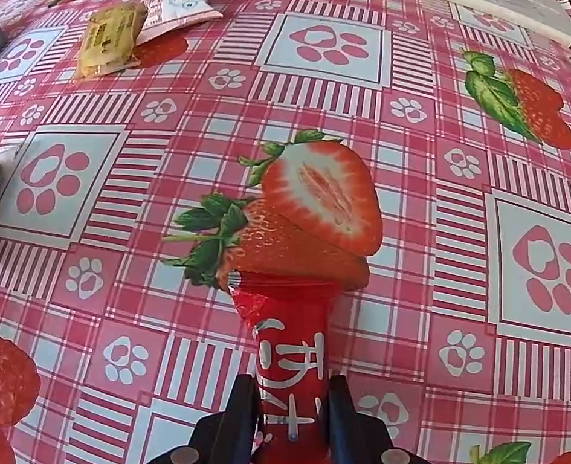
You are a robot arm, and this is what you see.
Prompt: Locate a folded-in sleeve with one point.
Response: I can't find the folded-in sleeve in this picture.

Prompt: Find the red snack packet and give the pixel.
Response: 291,362

